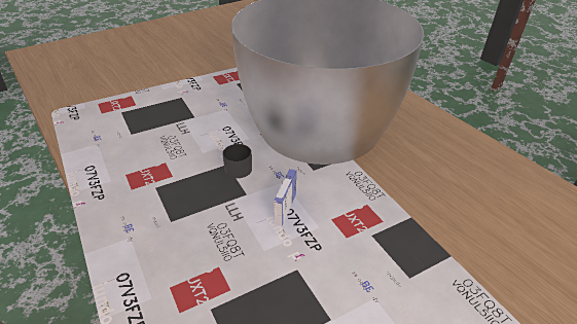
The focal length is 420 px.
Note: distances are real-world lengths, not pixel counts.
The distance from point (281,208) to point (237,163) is 10.2 cm.
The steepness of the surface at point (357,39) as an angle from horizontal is 83 deg.
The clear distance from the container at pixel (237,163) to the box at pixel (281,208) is 6.4 cm.
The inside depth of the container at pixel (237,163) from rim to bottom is 2.6 cm.
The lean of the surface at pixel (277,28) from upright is 5 deg.
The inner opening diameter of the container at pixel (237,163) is 3.6 cm.
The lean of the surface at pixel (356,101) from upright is 4 deg.
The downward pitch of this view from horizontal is 40 deg.
